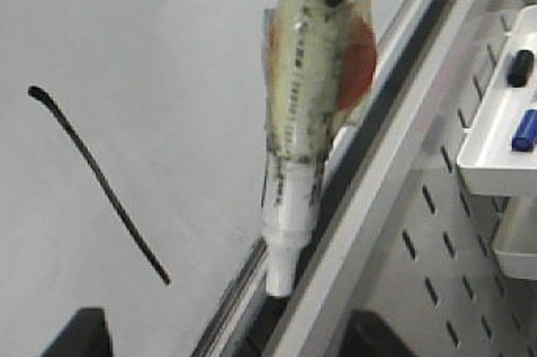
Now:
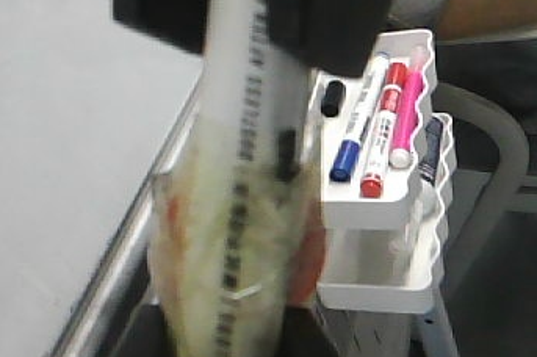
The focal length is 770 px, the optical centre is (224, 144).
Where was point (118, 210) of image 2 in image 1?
hidden
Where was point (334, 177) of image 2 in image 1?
[515, 147]
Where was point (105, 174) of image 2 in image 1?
hidden
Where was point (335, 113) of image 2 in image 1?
[523, 83]
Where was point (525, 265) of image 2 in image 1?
out of view
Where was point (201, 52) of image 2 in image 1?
moved
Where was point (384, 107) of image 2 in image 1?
out of view
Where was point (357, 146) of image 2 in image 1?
out of view
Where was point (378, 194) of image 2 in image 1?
out of view
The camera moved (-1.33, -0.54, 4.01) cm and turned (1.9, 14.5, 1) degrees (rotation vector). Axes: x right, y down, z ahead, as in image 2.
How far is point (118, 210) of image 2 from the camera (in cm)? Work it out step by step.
In image 1: hidden, so can't triangulate
Depth by eye ≈ 33.3 cm
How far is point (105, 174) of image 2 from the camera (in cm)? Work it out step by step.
In image 1: hidden, so can't triangulate
Depth by eye ≈ 32.7 cm
